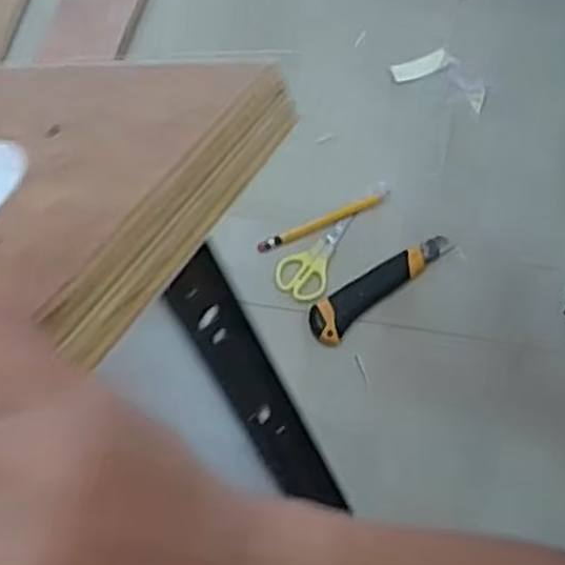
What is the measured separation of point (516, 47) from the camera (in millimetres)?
836

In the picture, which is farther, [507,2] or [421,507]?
[507,2]

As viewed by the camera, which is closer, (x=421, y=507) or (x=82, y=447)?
(x=82, y=447)

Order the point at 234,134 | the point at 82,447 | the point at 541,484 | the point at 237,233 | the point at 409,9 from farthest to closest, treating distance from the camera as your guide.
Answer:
the point at 409,9 > the point at 237,233 > the point at 541,484 > the point at 234,134 > the point at 82,447

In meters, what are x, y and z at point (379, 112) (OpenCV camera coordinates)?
(0.109, -0.187, 0.834)

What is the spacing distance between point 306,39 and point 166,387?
0.688m

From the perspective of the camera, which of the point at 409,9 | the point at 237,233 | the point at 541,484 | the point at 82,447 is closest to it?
the point at 82,447

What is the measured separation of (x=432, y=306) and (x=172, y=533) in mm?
610

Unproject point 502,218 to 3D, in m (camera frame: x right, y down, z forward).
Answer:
(0.229, -0.066, 0.766)

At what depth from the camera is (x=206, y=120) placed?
8.26 inches

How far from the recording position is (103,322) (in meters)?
0.182

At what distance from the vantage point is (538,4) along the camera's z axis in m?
0.853

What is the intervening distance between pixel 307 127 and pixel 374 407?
1.041 ft

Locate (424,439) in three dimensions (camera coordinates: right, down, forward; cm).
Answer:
(13.5, 14.8, 70.4)

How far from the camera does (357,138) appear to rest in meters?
0.824

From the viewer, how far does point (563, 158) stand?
78.5 cm

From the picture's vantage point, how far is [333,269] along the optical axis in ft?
2.487

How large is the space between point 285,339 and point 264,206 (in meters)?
0.149

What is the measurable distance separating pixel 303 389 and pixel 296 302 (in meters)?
0.091

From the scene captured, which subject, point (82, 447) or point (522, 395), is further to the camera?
point (522, 395)

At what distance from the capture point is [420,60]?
2.768ft

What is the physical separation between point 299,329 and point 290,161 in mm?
192

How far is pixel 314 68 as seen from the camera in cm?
85.8
